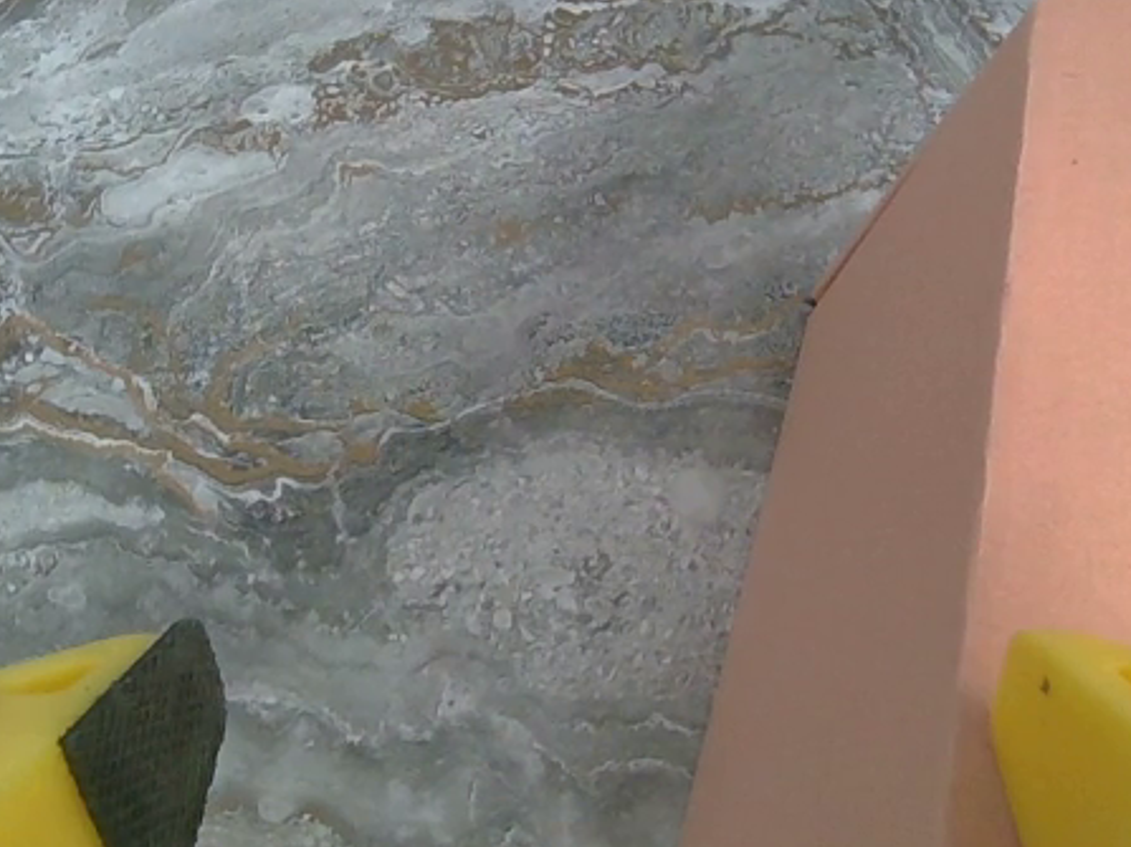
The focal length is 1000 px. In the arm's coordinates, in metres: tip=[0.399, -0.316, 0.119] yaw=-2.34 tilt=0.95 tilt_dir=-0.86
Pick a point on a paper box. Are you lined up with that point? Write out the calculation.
Paper box: pixel (1086, 403)
Spot straight below the gripper: (534, 772)
Offset right in the image ≈ 0.054 m
Offset up in the image ≈ 0.030 m
Image right, in the arm's axes = (cos(yaw), sin(yaw)) = (cos(-2.34), sin(-2.34)) = (-0.696, -0.718)
Image up, in the arm's axes = (-sin(yaw), cos(yaw)) = (0.718, -0.696)
Move = offset right * image right + offset up * image up = 0.054 * (-0.696, -0.718) + 0.030 * (0.718, -0.696) = (-0.016, -0.060) m
Goal = tip + move = (0.399, -0.316) + (-0.016, -0.060) = (0.383, -0.376) m
Length of the move = sqrt((-0.016)^2 + (-0.060)^2) = 0.062 m
Lined up (within 0.02 m)? 0.062 >= 0.02, so no
